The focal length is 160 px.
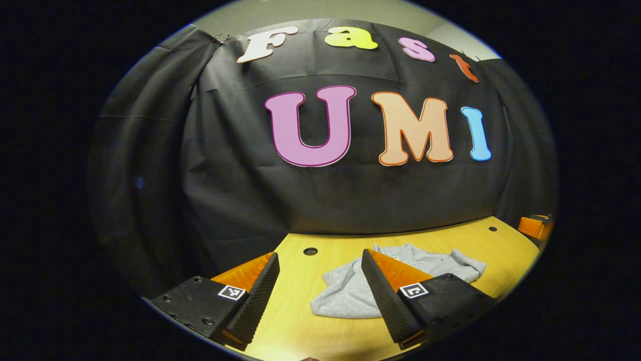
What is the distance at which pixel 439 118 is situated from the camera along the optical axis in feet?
1.368

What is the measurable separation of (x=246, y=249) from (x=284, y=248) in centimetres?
16.9

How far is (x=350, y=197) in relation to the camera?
52.4 cm

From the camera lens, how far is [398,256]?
16.85 inches

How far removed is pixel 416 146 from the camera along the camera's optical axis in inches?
17.74

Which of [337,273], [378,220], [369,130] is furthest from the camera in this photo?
[378,220]

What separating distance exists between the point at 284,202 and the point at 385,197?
350 mm

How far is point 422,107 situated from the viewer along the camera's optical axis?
0.421 m

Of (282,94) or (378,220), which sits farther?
(378,220)

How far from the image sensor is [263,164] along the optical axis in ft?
1.657

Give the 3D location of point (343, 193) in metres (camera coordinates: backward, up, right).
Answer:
(-0.522, -0.042, 0.076)

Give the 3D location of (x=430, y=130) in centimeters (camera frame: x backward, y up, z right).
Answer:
(-43.2, 20.4, 38.3)

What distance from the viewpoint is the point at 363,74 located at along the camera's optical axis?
41.8cm

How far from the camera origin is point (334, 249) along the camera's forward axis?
0.543 metres

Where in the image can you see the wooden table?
[301,331]

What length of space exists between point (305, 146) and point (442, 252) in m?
0.649

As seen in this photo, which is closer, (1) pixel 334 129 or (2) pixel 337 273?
(2) pixel 337 273

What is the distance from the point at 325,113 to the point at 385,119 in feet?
0.631
